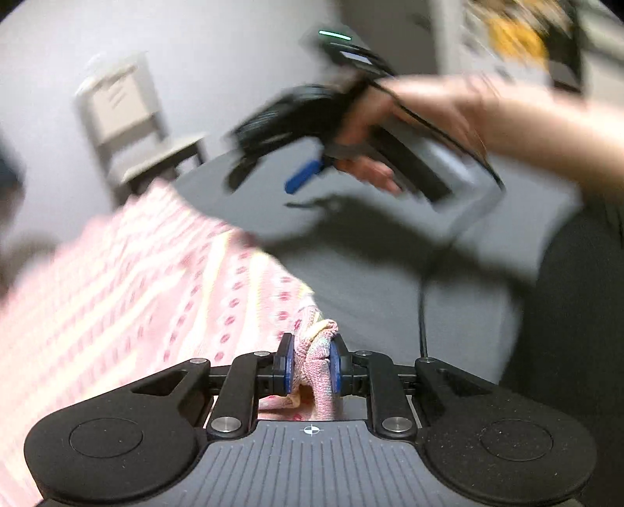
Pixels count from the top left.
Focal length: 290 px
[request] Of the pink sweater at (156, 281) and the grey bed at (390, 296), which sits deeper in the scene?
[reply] the pink sweater
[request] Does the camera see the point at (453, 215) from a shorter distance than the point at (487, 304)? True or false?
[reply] false
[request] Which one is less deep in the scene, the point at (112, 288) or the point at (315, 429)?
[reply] the point at (315, 429)
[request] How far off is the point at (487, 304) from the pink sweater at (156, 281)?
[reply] approx. 33.0 cm
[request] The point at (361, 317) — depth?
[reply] approx. 23.5 cm
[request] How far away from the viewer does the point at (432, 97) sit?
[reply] approx. 19.2 cm
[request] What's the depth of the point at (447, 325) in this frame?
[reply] approx. 21.3 cm
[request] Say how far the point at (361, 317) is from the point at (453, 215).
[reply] approx. 19.0 cm
